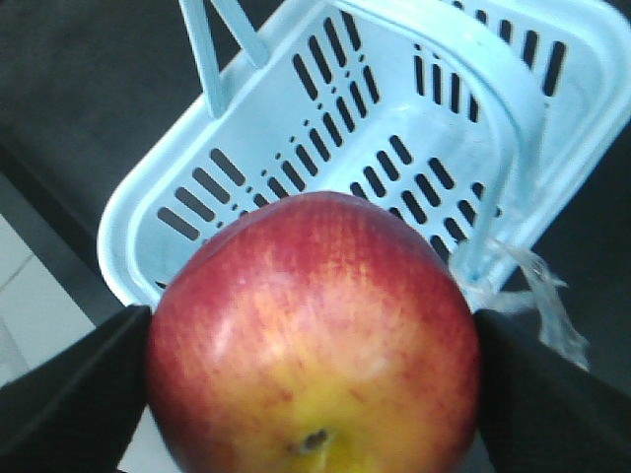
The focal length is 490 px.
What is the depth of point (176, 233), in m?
0.330
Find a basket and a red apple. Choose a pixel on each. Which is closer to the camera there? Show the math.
Basket: at (465, 115), depth ≈ 38.9 cm
Red apple: at (312, 349), depth ≈ 8.7 cm
Compare the depths: 8.7 < 38.9
Closer to the camera: red apple
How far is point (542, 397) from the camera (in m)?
0.087
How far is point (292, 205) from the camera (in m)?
0.112
